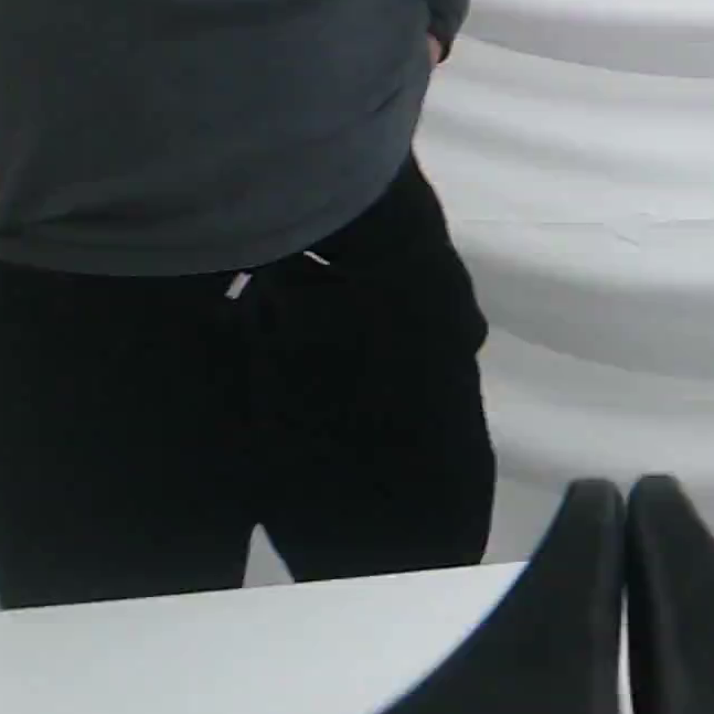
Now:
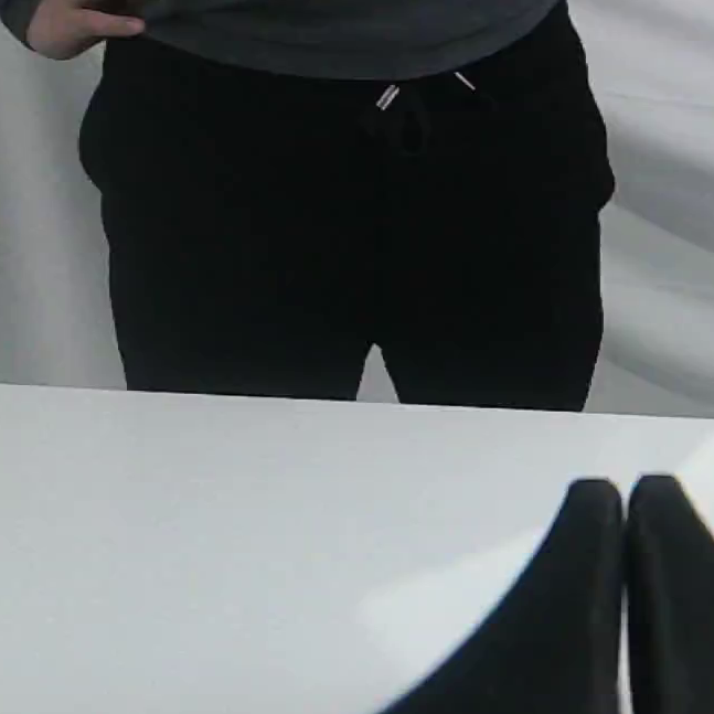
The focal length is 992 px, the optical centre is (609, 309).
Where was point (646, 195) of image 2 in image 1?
[513, 314]
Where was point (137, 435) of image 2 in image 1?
[9, 669]
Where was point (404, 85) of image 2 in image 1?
[254, 271]
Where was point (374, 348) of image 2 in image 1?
[258, 528]
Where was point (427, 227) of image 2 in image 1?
[295, 401]
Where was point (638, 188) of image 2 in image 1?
[504, 308]
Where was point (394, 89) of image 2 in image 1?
[244, 277]
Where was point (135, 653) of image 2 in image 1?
out of view
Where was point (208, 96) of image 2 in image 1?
[52, 305]
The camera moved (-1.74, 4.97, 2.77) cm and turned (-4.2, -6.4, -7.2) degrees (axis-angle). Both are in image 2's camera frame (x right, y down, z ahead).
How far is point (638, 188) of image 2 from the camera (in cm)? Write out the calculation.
Same point in image 1: (504, 308)
Lens distortion: small
Without the rotation = (504, 308) rotated by (4.2, 6.4, 7.2) degrees = (620, 229)
Disparity in y = 229 - 188 = 41 px
Pixels from centre = 229 - 309 = -80 px
Depth = (focal length * move down - pixels from centre * move ahead) / disparity = (992 * 4.97 - (-80) * 2.77) / 41 = (4930.24 - (-221.6)) / 41 = 5151.84 / 41 = 125.7 cm
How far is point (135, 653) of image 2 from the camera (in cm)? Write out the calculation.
Same point in image 1: out of view, so can't triangulate
Estimated depth: about 44.6 cm
